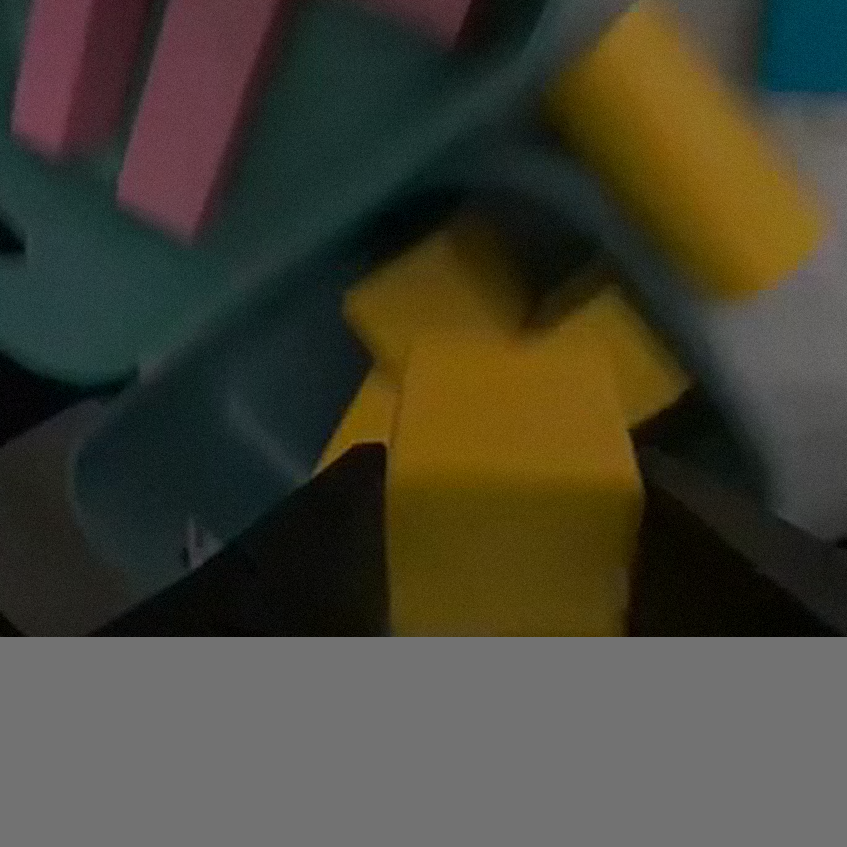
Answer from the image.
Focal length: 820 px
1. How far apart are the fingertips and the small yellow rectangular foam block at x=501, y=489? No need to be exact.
It's 2 centimeters.
